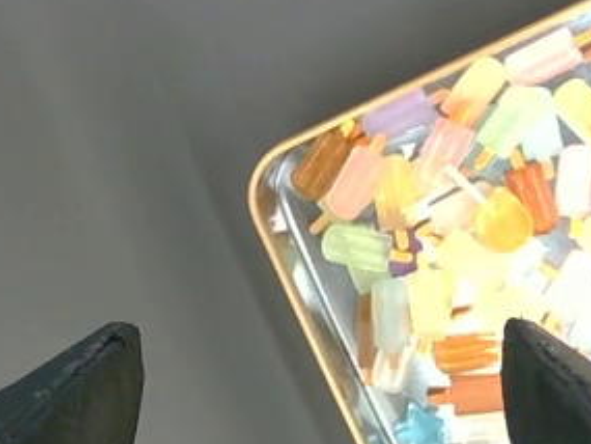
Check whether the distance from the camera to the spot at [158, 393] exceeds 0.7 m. no
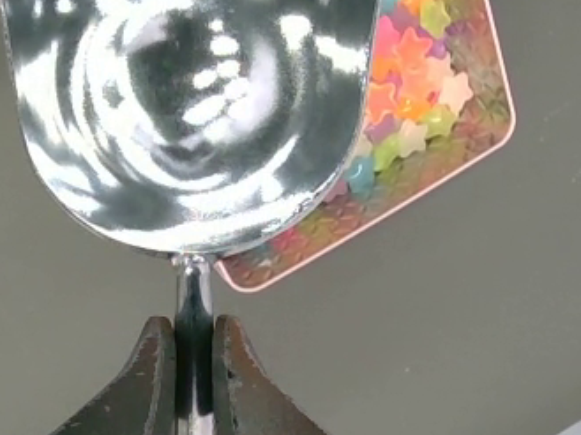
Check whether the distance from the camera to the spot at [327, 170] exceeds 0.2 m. no
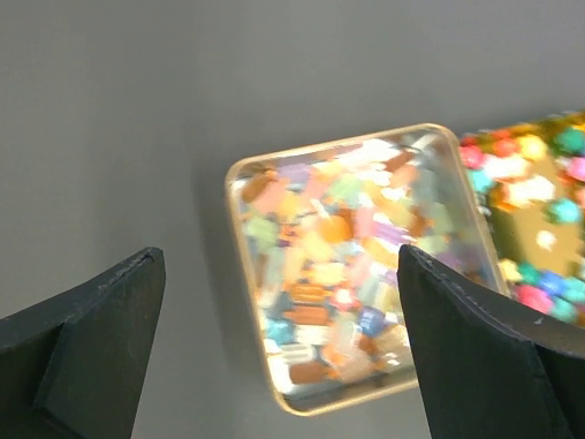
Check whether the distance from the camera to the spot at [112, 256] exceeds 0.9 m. no
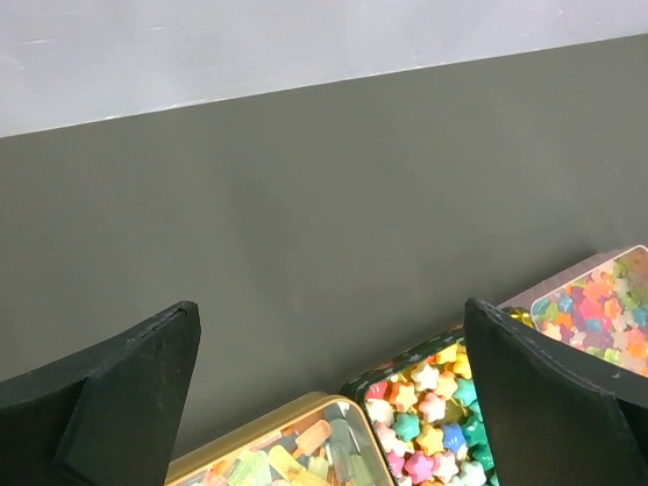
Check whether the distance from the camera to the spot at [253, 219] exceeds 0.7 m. no
